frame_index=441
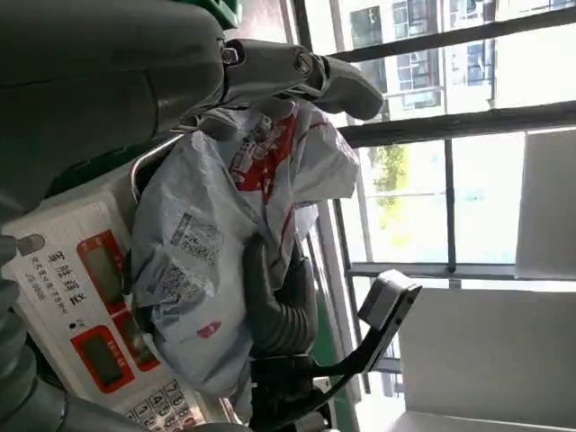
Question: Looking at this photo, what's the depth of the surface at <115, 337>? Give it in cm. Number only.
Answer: 37.1

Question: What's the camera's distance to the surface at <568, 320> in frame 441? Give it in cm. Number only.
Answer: 219.0

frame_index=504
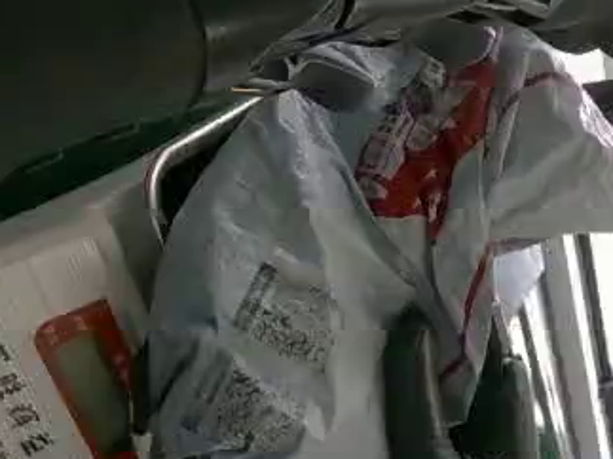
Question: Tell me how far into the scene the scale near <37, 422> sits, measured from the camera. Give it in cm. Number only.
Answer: 37.3

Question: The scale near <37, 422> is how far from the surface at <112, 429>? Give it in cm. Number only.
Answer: 3.2

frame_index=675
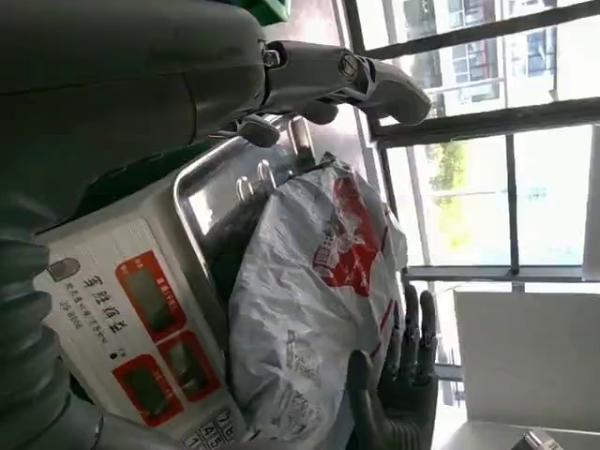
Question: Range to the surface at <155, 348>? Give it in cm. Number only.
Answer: 35.9

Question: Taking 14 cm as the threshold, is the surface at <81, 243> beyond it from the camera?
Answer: yes

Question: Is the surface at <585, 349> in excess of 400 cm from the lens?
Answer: no

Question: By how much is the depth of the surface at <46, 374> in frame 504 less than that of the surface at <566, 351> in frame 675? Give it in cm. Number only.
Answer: 185.7

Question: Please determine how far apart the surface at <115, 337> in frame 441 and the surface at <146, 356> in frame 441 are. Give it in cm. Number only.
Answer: 4.2

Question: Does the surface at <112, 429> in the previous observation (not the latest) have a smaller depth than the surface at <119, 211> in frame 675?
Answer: no

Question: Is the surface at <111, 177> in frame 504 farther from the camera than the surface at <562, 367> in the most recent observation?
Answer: no

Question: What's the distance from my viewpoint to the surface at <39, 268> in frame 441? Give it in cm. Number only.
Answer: 32.5

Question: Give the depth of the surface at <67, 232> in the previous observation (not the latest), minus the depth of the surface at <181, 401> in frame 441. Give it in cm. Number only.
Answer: -6.3

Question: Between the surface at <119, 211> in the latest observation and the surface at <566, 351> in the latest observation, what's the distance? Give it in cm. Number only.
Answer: 266.2

